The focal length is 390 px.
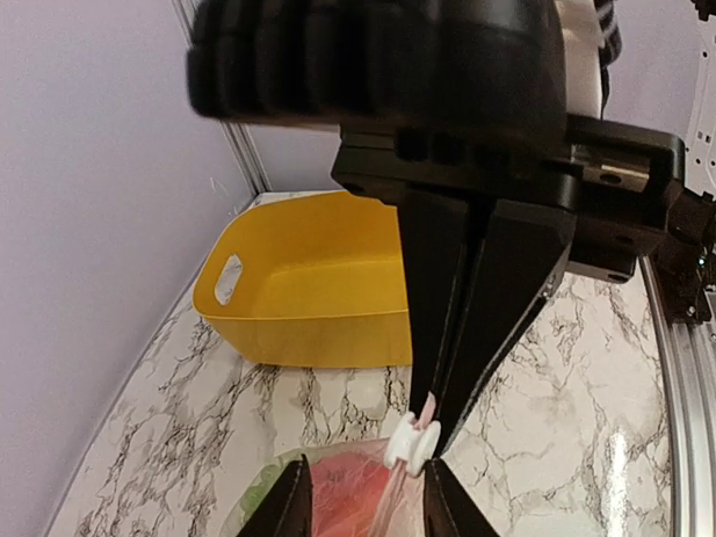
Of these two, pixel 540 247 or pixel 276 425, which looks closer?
pixel 540 247

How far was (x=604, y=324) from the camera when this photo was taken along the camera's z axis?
15.95 inches

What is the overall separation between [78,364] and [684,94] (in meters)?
1.025

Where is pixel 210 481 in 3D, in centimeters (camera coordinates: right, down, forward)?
(-16.8, 24.1, 37.8)

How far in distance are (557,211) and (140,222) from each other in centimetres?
63.0

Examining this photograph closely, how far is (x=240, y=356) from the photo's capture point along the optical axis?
1.653ft

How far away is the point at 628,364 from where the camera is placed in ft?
1.178

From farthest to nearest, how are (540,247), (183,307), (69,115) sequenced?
1. (183,307)
2. (69,115)
3. (540,247)

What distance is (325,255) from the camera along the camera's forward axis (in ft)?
1.919

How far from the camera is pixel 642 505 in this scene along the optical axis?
0.828 feet

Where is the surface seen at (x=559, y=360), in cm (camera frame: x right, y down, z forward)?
(22.7, 10.2, 39.2)

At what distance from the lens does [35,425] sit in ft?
1.244

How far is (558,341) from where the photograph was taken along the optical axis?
1.342 ft

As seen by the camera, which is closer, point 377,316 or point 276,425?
point 377,316

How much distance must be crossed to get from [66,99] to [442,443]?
24.04 inches

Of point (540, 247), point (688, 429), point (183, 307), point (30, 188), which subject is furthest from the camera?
point (183, 307)

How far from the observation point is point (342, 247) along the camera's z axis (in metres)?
0.572

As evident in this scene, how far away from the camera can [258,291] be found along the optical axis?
1.861ft

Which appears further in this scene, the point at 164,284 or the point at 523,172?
the point at 164,284

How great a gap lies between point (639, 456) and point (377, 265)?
42.1cm

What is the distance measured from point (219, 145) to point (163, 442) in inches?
21.93

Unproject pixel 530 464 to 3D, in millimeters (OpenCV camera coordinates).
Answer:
(166, 189, 320)

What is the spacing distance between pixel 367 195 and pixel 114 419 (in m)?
0.554
